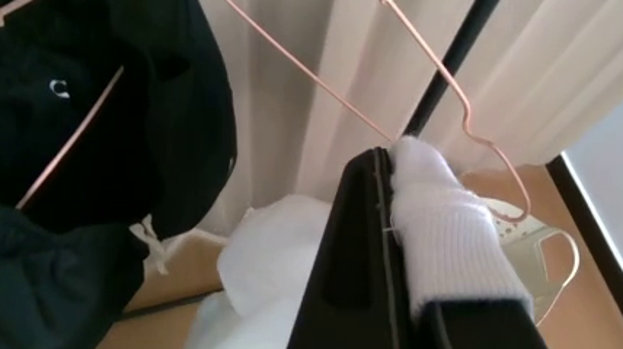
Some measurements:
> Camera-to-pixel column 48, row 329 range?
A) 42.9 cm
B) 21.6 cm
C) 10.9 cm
A
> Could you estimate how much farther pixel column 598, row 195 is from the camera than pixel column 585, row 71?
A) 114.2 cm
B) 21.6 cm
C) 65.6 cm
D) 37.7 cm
D
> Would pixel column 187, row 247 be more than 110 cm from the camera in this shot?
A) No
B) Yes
B
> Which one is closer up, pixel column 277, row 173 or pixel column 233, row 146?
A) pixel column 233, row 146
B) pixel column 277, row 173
A
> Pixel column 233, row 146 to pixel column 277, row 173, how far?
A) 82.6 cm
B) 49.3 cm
B
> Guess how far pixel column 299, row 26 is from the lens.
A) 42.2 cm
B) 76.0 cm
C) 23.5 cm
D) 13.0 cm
B
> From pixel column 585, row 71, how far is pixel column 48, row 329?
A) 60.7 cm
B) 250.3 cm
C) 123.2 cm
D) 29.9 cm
C
